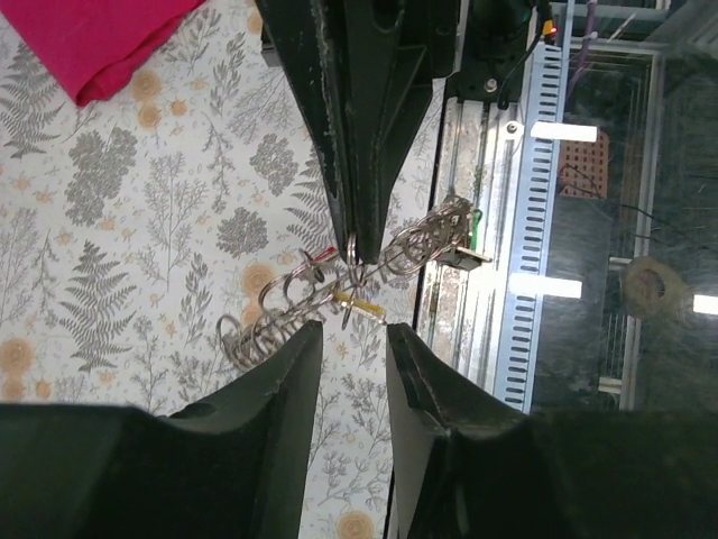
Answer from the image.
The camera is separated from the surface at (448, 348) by 47.3 cm.
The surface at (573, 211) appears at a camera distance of 47.4 cm.
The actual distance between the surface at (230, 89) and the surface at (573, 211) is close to 42.4 cm.
